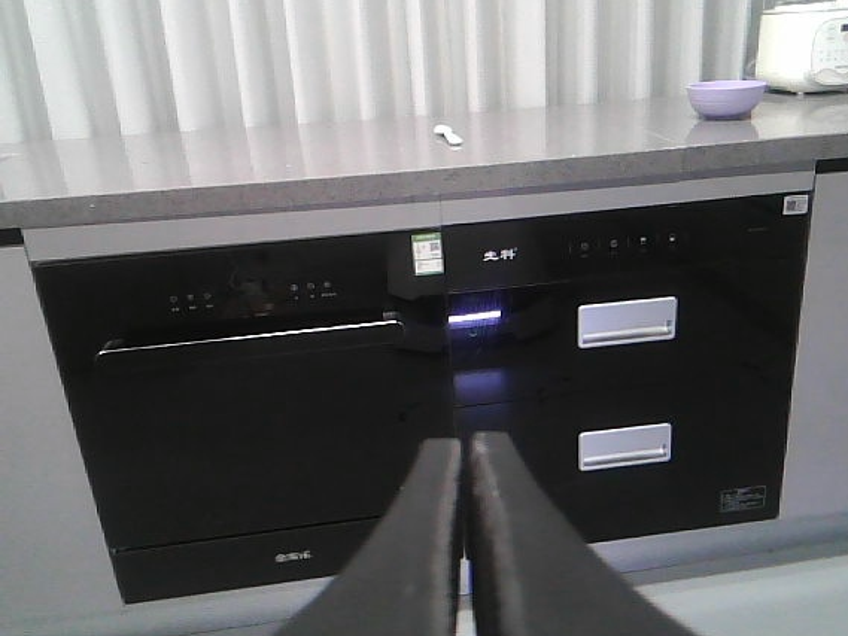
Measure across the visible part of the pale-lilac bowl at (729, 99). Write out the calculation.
Real size ≈ 11.8 cm
Edges: (689, 99), (760, 99)
Size in pixels = 760 - 689 = 71 px
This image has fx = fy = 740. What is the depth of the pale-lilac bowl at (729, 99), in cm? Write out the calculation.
Depth = focal length · real size / size in pixels = 740 · 11.8 / 71 = 123.0 cm
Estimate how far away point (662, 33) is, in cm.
169.6
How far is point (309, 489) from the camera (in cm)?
124.5
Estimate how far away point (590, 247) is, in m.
1.16
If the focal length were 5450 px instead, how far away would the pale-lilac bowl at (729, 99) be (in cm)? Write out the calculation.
Depth = focal length · real size / size in pixels = 5450 · 11.8 / 71 = 905.8 cm
